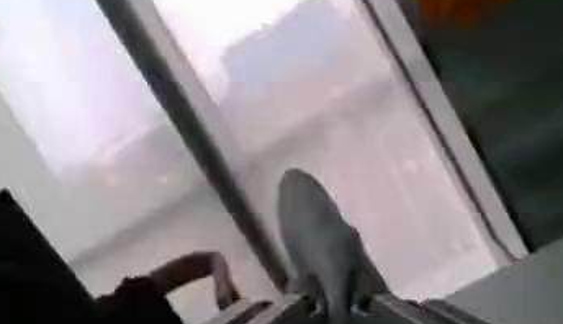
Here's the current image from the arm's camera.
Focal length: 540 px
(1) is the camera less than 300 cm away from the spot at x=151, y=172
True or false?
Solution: true
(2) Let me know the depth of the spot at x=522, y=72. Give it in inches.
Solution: 57.0 in
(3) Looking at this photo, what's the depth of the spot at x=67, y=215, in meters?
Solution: 1.949 m
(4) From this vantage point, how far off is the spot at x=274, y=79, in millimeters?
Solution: 1741 mm
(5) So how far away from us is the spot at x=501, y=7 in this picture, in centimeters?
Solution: 141.4 cm
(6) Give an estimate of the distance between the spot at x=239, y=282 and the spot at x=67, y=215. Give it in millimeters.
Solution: 657 mm
